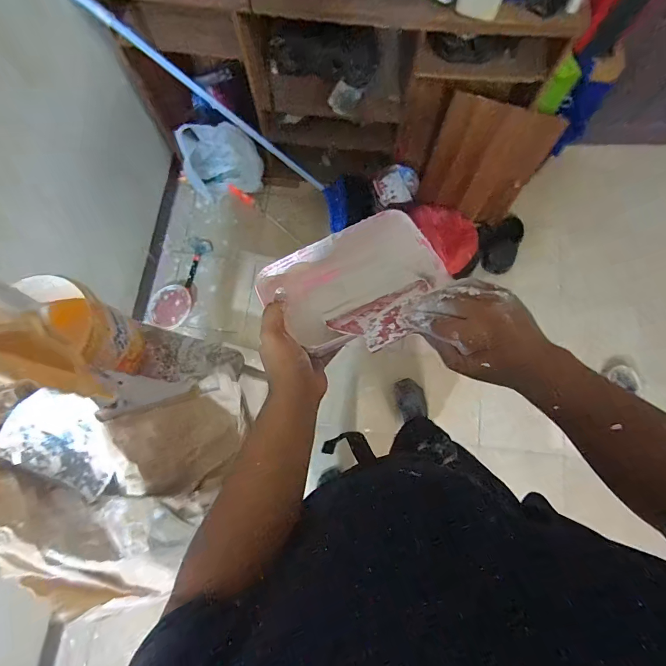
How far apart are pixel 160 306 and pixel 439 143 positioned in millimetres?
1145

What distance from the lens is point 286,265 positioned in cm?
40.8

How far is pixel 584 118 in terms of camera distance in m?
1.200

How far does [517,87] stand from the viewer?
3.485 ft

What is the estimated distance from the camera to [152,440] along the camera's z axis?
1.304ft

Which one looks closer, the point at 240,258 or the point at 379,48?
the point at 379,48

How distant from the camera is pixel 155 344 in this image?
0.671 metres

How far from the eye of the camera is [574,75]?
40.00 inches

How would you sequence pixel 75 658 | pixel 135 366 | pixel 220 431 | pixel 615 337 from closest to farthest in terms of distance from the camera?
pixel 220 431 < pixel 135 366 < pixel 75 658 < pixel 615 337

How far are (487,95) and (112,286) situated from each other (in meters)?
1.298

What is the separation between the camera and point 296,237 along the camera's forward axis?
4.993 feet

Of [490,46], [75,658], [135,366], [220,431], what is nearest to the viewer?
[220,431]

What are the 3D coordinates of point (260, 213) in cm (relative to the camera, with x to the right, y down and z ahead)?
(-29.4, -48.3, 151.1)

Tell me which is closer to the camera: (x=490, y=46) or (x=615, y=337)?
(x=490, y=46)

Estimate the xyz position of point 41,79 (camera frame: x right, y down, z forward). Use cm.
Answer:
(-69.5, -60.4, 88.6)

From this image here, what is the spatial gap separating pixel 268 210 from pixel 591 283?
128.2cm

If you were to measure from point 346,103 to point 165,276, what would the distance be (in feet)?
2.899

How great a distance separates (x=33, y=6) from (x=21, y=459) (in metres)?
1.035

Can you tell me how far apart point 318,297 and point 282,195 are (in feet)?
3.784

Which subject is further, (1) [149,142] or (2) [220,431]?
(1) [149,142]

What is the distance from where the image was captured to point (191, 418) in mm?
434

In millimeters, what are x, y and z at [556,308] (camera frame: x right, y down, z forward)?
(883, -98, 1467)

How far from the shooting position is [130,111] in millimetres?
1211
